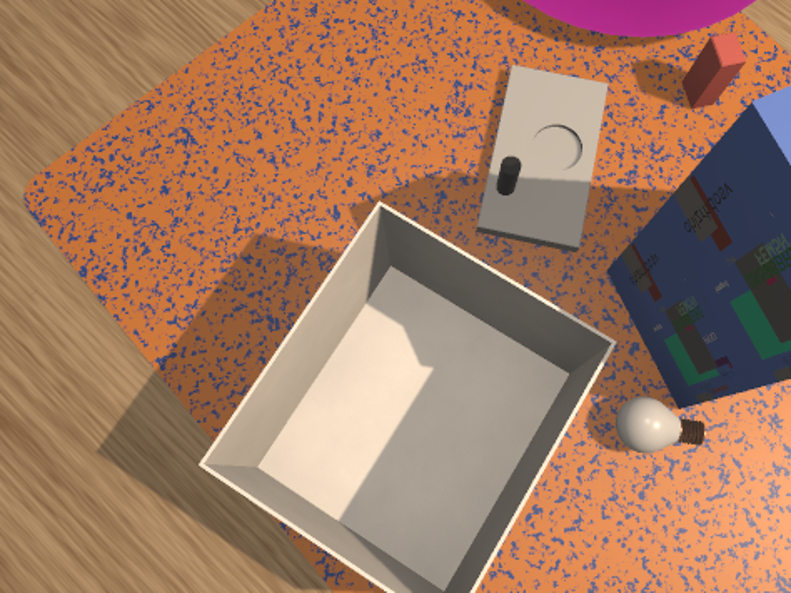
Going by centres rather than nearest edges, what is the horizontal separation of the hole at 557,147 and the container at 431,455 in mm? 191 mm
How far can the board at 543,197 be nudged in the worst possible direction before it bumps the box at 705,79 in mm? 52 mm
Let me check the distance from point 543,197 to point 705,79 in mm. 124 mm
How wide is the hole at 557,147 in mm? 32 mm
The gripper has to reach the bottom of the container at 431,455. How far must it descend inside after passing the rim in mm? 102 mm
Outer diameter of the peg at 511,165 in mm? 12 mm
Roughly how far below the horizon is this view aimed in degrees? 76 degrees
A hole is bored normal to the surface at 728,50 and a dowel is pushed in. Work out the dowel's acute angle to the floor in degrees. 89 degrees
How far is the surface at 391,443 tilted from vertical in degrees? 90 degrees
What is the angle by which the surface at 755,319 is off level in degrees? 90 degrees
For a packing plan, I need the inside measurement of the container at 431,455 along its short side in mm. 126 mm
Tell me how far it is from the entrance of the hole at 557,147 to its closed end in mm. 4 mm
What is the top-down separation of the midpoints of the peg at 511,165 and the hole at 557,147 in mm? 43 mm
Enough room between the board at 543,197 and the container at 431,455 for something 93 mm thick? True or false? false
